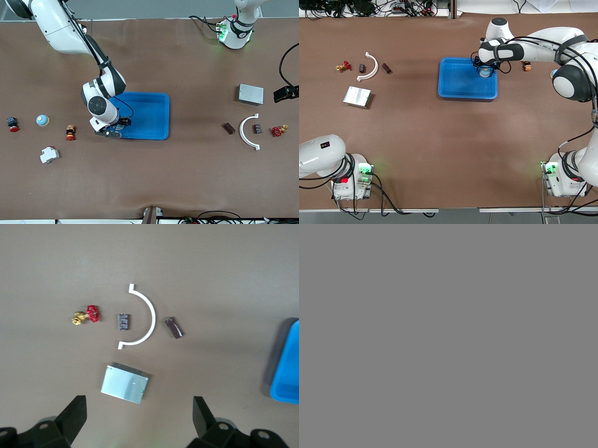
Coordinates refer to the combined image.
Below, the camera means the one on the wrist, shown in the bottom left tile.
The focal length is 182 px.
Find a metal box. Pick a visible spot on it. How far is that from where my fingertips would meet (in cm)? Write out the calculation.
Where the fingertips would meet: at (139, 406), depth ≈ 16.4 cm
Metal box: at (126, 383), depth ≈ 56.6 cm
Forward = object depth - fingertip depth = 56.6 - 16.4 = 40.2 cm
Right of the fingertips ≈ -6.8 cm
Down from the fingertips ≈ 8.1 cm
Distance = √(forward² + right² + down²) = √(40.2² + (-6.8)² + 8.1²) = 41.6 cm
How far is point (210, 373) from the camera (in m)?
0.583
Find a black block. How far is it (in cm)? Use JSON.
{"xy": [124, 321], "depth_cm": 53.4}
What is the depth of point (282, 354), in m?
0.525
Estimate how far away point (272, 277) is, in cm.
50.4
